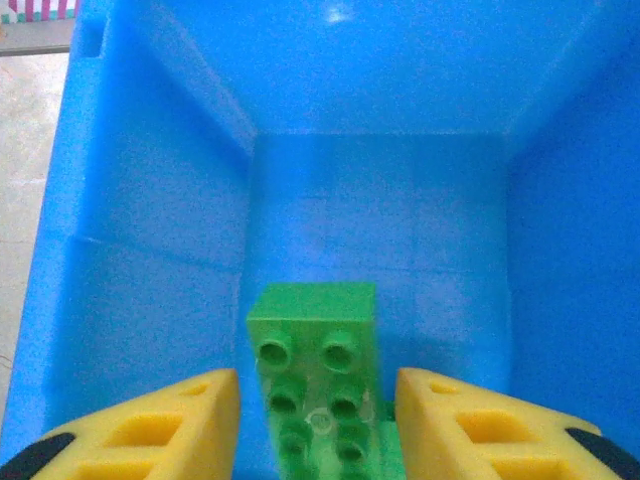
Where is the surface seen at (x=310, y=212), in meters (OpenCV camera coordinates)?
(-0.005, -0.014, 0.197)

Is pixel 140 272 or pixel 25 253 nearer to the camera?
pixel 140 272

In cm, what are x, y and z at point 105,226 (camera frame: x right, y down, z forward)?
(-5.8, -0.4, 10.4)

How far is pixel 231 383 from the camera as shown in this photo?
0.084 m

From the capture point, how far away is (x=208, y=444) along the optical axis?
0.068m

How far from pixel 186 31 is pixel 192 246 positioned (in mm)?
74

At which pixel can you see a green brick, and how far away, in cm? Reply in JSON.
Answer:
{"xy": [311, 320], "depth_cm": 8.7}

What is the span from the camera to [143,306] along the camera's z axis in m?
0.121

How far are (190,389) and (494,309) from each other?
0.142 meters

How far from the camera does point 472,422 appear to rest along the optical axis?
0.070 meters

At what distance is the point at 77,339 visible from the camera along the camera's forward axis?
9.6 centimetres

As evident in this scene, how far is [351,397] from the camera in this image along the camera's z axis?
8.9 centimetres

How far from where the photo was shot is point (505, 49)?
126 millimetres

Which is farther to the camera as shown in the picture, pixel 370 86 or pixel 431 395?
pixel 370 86

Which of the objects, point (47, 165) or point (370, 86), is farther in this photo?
point (47, 165)

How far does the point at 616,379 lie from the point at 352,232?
11.7 cm

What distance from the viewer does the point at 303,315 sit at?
0.289ft

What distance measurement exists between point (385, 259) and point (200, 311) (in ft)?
0.285
